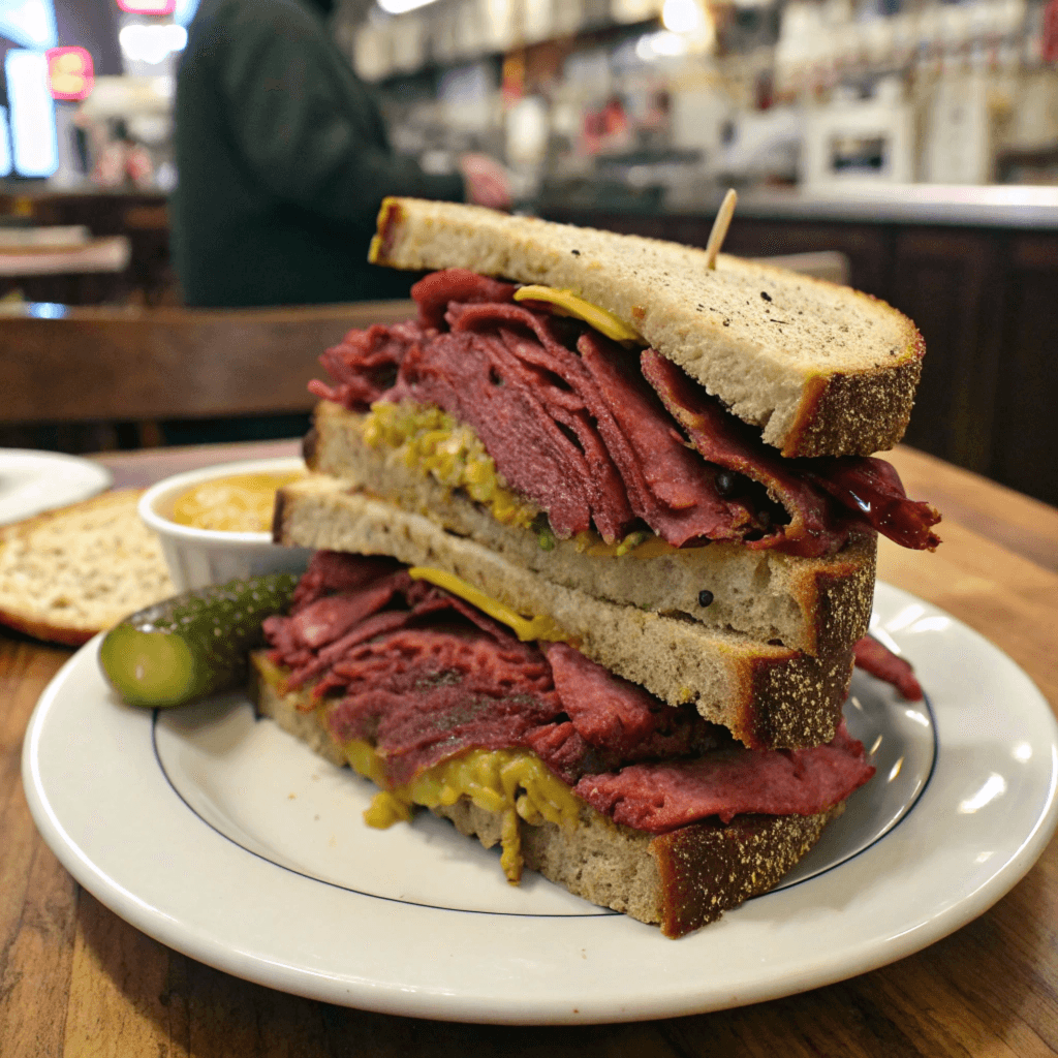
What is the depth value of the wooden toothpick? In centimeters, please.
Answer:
33.2
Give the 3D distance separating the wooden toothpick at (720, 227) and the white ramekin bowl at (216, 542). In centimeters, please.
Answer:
14.4
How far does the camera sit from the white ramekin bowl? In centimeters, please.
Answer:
37.9
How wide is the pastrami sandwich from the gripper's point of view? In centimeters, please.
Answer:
12.6
